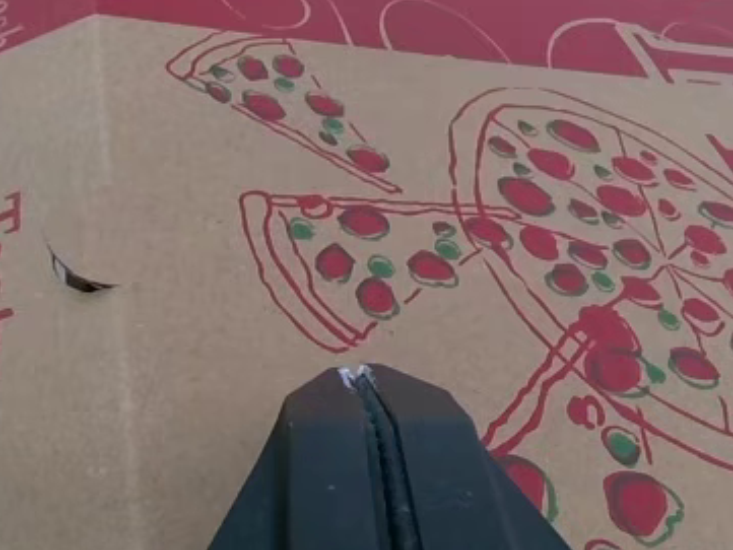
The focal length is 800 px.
<question>What's the depth of the point at (522, 293) in this frame? Round it. Reply in plain English.</question>
<answer>The distance between the lens and the point at (522, 293) is 14 cm.</answer>
<question>How far is the point at (378, 536) from where the picture was taken? Round it. Reply in plain English.</question>
<answer>The scene depth at the point at (378, 536) is 6 cm.</answer>
<question>What is the depth value of the point at (677, 240)? Round it. Reply in plain English.</question>
<answer>The camera is separated from the point at (677, 240) by 16 cm.</answer>
<question>the depth at the point at (482, 473)? Round it. Reply in plain English.</question>
<answer>The distance from the camera to the point at (482, 473) is 7 cm.</answer>
<question>Depth to the point at (242, 181), please. Round it. Reply in plain English.</question>
<answer>The point at (242, 181) sits 13 cm from the camera.</answer>
<question>Distance between the point at (242, 181) and the point at (514, 159) please
Round it. Reply in plain English.</question>
<answer>A straight line from the point at (242, 181) to the point at (514, 159) would be 6 cm long.</answer>
<question>Checking: how far is the point at (522, 293) from the point at (677, 240)? Round it. Reply in plain English.</question>
<answer>As the crow flies, the point at (522, 293) to the point at (677, 240) is 4 cm.</answer>
<question>I'm checking: the point at (630, 256) further than 9 cm from the camera?</question>
<answer>Yes.</answer>
